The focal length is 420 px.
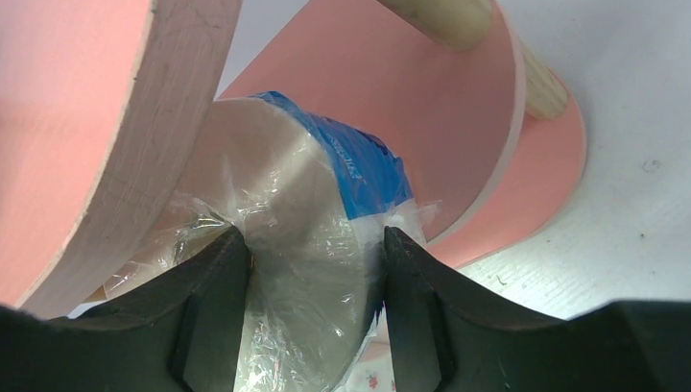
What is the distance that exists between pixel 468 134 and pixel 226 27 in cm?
15.4

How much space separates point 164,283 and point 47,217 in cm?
2.9

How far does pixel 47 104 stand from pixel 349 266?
0.291 feet

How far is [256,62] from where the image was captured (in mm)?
304

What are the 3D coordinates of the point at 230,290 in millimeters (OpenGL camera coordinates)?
(-30, -25, -108)

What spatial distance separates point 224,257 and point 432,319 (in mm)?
55

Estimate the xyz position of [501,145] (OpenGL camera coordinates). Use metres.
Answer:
(0.072, 0.023, -0.195)

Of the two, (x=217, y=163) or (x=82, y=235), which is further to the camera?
(x=217, y=163)

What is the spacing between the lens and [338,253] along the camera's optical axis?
0.418ft

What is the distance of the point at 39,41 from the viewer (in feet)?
0.32

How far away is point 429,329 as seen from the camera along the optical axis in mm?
81

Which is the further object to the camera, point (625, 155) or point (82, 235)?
point (625, 155)

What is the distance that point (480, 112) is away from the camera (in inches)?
7.90

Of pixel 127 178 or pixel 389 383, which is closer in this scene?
pixel 127 178

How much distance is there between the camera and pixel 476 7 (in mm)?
184

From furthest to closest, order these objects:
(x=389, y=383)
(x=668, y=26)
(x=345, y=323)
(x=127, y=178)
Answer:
(x=389, y=383)
(x=668, y=26)
(x=345, y=323)
(x=127, y=178)

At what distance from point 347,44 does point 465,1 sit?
90 millimetres

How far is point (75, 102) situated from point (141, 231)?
2.9cm

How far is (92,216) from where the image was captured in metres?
0.08

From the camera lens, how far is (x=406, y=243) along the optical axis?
122 millimetres

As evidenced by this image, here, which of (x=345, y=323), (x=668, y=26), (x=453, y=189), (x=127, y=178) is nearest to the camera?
(x=127, y=178)

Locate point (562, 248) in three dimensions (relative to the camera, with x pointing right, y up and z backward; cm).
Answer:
(17.8, -4.3, -35.1)

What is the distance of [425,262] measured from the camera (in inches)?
4.18
